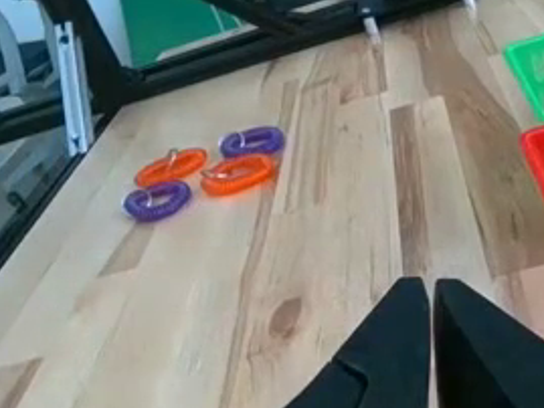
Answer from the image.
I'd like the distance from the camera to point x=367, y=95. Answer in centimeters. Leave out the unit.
56.4
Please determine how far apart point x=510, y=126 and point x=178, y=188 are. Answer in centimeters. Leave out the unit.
26.2
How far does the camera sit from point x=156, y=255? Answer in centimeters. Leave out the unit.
47.1
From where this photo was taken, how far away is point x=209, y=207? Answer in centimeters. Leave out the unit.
50.1
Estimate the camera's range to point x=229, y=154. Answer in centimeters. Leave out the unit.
56.1
